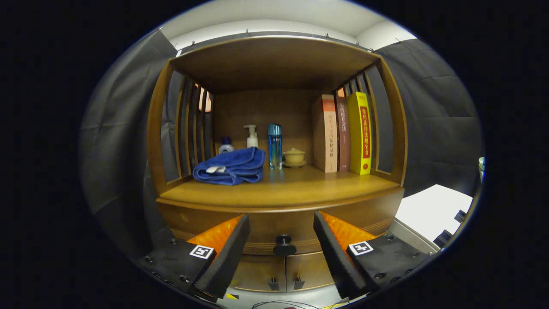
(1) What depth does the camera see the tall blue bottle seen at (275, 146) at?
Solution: 51.3 cm
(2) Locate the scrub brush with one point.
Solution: I'd need a view that shows the scrub brush, and this one doesn't.
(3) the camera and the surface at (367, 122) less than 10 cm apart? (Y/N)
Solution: N
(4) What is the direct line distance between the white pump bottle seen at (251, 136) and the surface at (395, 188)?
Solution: 50.6 cm
